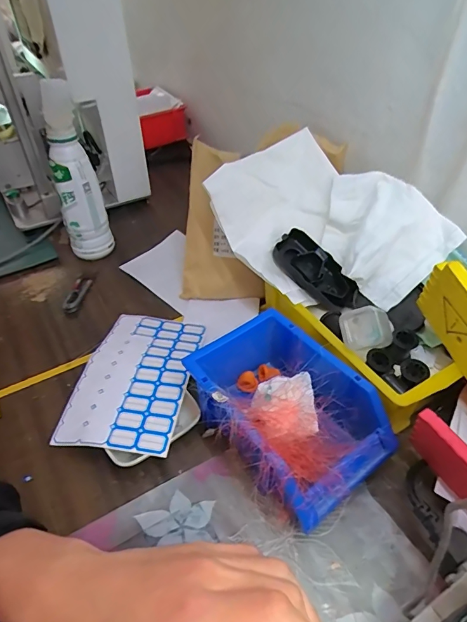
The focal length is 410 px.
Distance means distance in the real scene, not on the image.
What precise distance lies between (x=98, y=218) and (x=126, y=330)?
0.671 feet

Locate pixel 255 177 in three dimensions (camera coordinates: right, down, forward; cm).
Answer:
(2.7, -16.7, 51.0)

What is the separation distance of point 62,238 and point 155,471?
19.15 inches

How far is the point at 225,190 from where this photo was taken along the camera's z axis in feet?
1.60

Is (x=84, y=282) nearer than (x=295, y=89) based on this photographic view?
Yes

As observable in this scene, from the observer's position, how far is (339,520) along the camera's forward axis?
0.36 metres

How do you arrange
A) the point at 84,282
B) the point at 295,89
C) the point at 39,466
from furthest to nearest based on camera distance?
the point at 295,89
the point at 84,282
the point at 39,466

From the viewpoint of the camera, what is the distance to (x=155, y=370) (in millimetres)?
455

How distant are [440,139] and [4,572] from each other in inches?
21.62

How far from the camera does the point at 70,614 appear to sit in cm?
20.8

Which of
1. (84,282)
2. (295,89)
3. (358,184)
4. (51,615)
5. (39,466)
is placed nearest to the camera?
(51,615)

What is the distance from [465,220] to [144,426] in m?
0.42

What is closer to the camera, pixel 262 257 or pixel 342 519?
pixel 342 519

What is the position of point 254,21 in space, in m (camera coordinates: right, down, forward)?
(0.043, -0.600, 0.848)

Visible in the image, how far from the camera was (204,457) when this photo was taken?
0.40 m

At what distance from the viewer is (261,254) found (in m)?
0.50

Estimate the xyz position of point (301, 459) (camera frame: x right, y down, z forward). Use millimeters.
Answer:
(53, 118, 319)

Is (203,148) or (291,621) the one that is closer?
(291,621)

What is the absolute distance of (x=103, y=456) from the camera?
1.287 ft

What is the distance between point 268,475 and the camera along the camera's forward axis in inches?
12.19

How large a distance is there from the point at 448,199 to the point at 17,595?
52.9 centimetres

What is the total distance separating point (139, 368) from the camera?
456 millimetres

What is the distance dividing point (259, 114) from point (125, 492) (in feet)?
3.41
